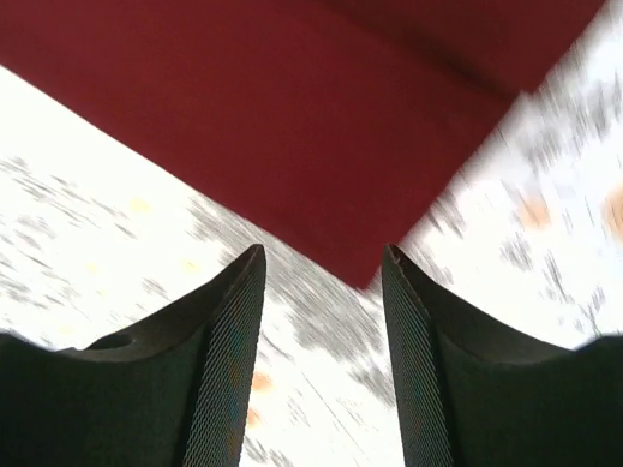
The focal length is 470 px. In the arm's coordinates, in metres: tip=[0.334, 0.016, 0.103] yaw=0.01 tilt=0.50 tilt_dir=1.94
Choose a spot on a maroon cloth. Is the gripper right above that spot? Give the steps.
Maroon cloth: pixel (311, 59)
Where the gripper would land: (360, 161)
Gap right in the image ≈ -0.024 m
Gap up in the image ≈ 0.048 m
Image right, in the arm's axes = (cos(yaw), sin(yaw)) = (cos(0.01), sin(0.01)) = (1.000, 0.010)
Image up, in the arm's axes = (-sin(yaw), cos(yaw)) = (-0.010, 1.000)
Move = gap right × image right + gap up × image up = -0.024 × (1.000, 0.010) + 0.048 × (-0.010, 1.000) = (-0.024, 0.048) m
Goal = tip + move = (0.334, 0.016) + (-0.024, 0.048) = (0.310, 0.064) m
Length of the move = √((-0.024)² + 0.048²) = 0.054 m
Lined up (within 0.02 m)? 0.054 ≥ 0.02, so no
